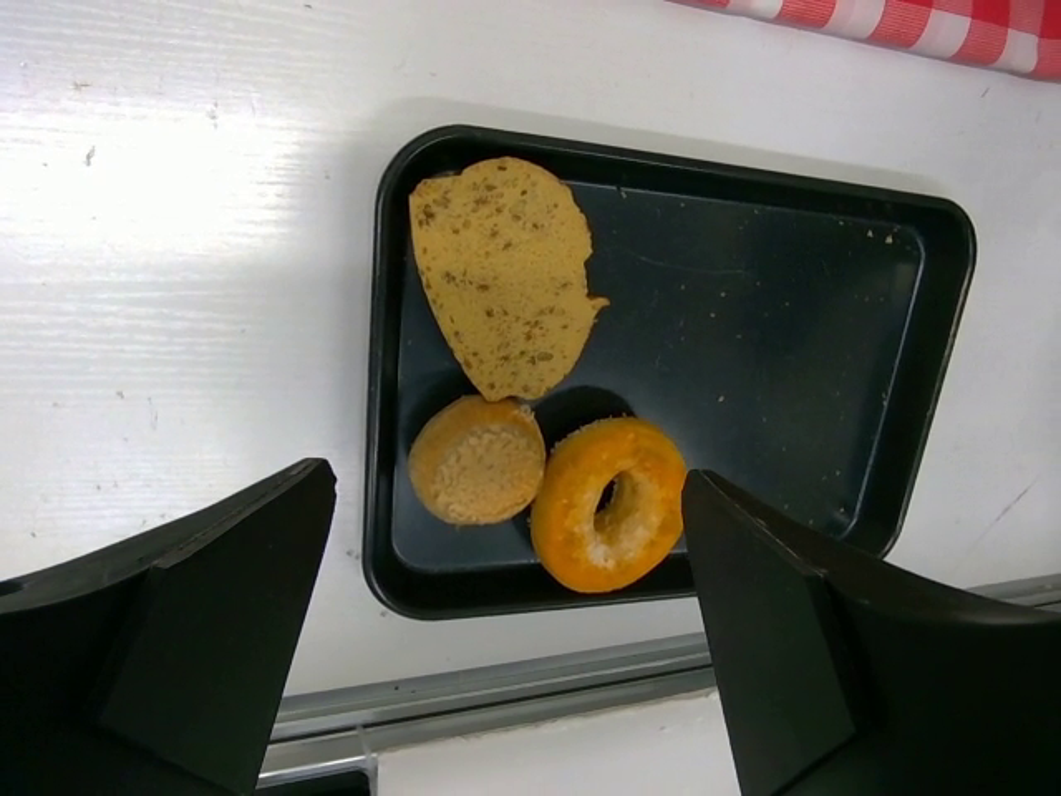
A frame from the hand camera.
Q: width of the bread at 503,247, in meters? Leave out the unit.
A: 0.078
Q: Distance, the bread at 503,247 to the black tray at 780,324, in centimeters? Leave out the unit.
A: 18.0
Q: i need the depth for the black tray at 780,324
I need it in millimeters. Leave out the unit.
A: 377
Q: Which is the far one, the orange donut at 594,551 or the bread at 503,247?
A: orange donut
